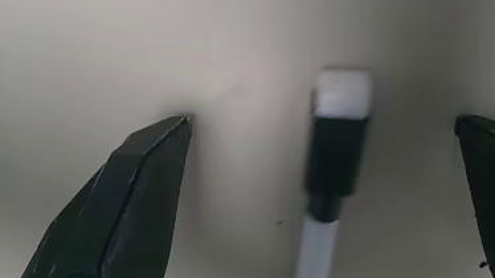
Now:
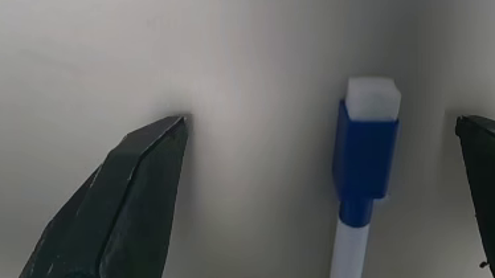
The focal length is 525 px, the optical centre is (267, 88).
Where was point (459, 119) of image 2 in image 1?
on the gripper
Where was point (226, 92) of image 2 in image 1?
out of view
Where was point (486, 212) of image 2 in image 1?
on the gripper
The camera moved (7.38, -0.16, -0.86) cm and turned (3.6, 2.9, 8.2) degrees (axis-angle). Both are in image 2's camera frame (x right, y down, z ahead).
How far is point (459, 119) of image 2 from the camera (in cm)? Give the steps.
In image 1: it moves with the camera, so can't triangulate
Depth by eye ~ 12.9 cm
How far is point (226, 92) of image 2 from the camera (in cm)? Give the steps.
In image 1: out of view, so can't triangulate
Depth by eye ~ 12.9 cm
